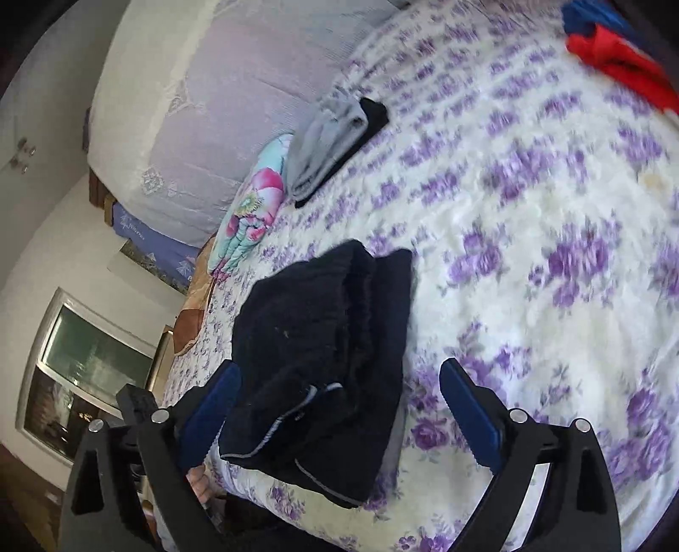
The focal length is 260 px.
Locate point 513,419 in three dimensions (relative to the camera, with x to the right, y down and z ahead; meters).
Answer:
(0.055, 0.041, 0.062)

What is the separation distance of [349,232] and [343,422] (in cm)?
23.7

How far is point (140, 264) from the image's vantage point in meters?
1.63

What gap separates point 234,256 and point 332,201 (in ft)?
1.60

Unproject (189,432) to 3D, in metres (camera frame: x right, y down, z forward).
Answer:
(-0.048, 0.045, 0.064)

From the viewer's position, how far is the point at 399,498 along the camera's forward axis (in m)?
0.11

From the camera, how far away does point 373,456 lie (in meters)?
0.13

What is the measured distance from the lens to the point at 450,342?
14.9cm

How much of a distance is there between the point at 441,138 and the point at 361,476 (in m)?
0.34

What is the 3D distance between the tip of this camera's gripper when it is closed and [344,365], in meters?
0.03

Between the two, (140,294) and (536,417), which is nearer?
(536,417)

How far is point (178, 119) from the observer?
740 millimetres

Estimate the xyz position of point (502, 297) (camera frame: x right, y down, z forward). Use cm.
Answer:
(9.6, 0.5, 13.4)

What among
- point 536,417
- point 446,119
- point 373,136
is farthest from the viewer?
point 373,136

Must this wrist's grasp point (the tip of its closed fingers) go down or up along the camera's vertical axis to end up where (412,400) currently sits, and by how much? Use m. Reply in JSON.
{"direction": "down", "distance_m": 0.031}

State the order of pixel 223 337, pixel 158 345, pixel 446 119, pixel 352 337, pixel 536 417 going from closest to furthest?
1. pixel 536 417
2. pixel 352 337
3. pixel 446 119
4. pixel 223 337
5. pixel 158 345

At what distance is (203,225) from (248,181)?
595 millimetres

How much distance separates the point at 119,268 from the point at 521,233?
7.562 feet

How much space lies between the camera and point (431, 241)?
20.4 centimetres

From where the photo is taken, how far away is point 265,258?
0.56 meters

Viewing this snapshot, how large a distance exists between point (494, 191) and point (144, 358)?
86.21 inches

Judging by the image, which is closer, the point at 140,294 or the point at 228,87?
the point at 228,87

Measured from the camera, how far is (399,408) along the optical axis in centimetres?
15.0

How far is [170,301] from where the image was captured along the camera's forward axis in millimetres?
1771

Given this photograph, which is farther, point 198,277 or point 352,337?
point 198,277

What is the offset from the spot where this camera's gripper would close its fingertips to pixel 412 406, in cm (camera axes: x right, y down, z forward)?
(4.3, 3.4, 1.4)

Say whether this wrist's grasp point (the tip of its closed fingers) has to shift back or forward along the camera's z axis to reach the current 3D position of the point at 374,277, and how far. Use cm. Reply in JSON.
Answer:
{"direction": "forward", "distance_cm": 7.4}
